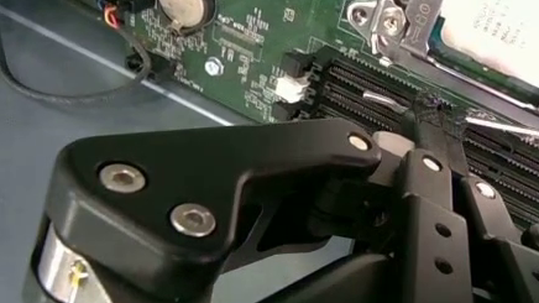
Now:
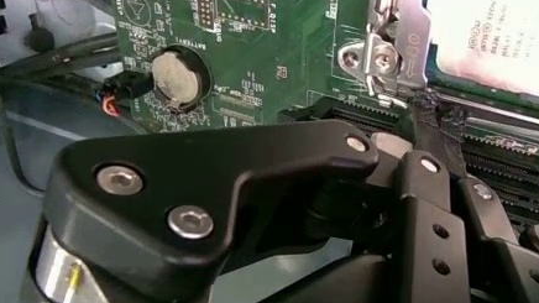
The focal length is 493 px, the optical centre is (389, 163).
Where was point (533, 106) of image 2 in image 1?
[517, 89]
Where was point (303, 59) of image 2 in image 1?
[312, 7]
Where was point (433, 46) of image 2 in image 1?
[440, 18]
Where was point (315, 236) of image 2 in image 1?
on the gripper
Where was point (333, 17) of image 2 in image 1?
out of view
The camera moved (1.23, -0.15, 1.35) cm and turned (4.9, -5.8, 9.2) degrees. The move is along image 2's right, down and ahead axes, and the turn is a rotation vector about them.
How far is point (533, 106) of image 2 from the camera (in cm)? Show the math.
In image 1: (517, 89)
Lens distortion: small
Corrected for the turn = (517, 89) rotated by (-4.9, 5.8, -9.2) degrees = (559, 106)
Shift in x = 559 − 533 = 26 px
Pixels from centre = 559 − 389 = 170 px
Depth = (focal length × move right − pixels from centre × move ahead) ÷ shift = (493 × 1.23 − 170 × 1.35) ÷ 26 = (606.39 − 229.5) ÷ 26 = 376.89 ÷ 26 = 14.5 cm
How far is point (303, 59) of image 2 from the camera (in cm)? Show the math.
In image 1: (312, 7)
Lens distortion: small
Corrected for the turn = (312, 7) rotated by (-4.9, 5.8, -9.2) degrees = (344, 64)
Shift in x = 344 − 303 = 41 px
Pixels from centre = 344 − 389 = -45 px
Depth = (focal length × move right − pixels from centre × move ahead) ÷ shift = (493 × 1.23 − (-45) × 1.35) ÷ 41 = (606.39 − (-60.75)) ÷ 41 = 667.14 ÷ 41 = 16.3 cm
